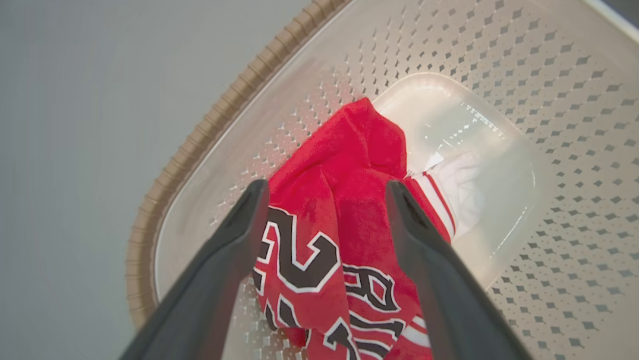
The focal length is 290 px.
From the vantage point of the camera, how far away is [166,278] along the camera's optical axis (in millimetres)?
148

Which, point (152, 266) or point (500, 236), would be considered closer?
point (152, 266)

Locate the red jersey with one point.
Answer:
[325,278]

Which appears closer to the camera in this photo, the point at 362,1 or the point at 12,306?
the point at 362,1

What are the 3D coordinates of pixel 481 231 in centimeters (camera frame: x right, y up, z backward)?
(12.9, -4.1, -23.1)

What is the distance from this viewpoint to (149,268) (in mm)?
139

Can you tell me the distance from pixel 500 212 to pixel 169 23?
1.177 ft

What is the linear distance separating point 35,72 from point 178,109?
18.0 cm

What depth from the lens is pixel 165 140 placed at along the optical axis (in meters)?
0.29

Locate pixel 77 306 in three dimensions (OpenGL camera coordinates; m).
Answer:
(-0.241, -0.126, -0.283)

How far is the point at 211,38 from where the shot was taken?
0.29 meters

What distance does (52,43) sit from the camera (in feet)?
1.00

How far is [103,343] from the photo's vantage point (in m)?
0.28

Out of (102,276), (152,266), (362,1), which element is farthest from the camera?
(102,276)

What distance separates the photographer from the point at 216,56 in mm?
289

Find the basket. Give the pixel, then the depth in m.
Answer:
[188, 147], 0.134 m

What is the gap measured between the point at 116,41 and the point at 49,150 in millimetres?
134

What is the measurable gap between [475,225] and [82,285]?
0.37 metres

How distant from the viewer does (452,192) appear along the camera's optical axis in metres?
0.23
